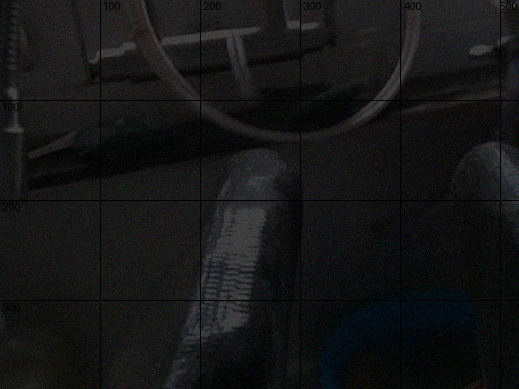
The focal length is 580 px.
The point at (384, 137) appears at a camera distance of 46.1 centimeters.
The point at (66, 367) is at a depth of 44.5 centimeters.
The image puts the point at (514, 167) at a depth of 8.2 centimeters.
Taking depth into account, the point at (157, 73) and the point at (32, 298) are 19.1 centimeters apart.
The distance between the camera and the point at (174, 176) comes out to 43.9 centimeters.
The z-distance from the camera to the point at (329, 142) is 45.3 centimeters.
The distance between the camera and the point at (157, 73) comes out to 40.7 centimeters.
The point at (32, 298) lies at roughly 44.9 centimeters from the camera.
